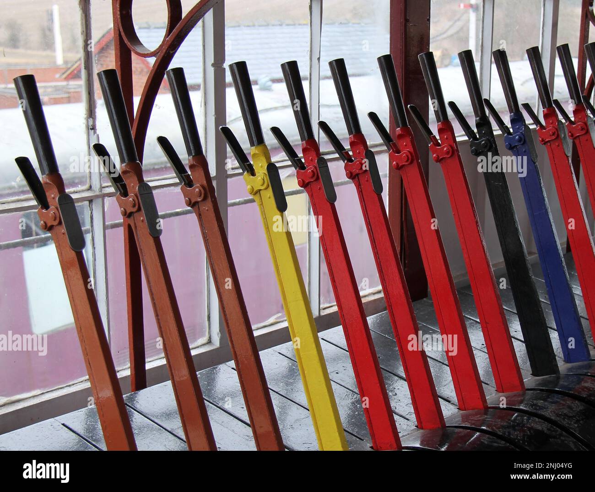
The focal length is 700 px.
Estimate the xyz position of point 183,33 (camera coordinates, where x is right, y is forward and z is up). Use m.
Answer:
(-0.40, 2.45, 0.75)

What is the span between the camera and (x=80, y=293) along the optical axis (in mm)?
1567

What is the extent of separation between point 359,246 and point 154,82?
8.90 feet

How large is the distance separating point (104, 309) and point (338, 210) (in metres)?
2.44

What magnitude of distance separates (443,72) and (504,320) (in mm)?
3366

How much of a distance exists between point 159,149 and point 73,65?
24.7 inches

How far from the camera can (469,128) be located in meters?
2.36

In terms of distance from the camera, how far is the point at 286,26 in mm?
3992

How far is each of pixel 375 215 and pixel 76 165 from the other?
5.48 feet

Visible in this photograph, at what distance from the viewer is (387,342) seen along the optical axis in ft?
11.7

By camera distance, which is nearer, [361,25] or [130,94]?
[130,94]

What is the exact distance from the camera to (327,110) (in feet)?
14.4

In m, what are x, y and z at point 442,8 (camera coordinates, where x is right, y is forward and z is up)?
(1.03, 4.96, 1.69)

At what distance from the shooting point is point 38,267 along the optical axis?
331cm

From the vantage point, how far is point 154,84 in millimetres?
2664

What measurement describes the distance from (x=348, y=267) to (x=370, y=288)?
2848 millimetres

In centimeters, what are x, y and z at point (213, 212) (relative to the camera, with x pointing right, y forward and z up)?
(-22, 178, 9)

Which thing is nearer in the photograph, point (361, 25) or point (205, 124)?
point (205, 124)

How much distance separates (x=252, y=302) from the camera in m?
4.94

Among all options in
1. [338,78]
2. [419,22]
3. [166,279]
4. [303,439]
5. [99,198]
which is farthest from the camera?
[419,22]

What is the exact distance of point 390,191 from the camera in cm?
434

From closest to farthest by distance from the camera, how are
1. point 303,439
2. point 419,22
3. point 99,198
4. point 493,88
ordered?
1. point 303,439
2. point 99,198
3. point 419,22
4. point 493,88

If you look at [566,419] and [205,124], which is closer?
[566,419]
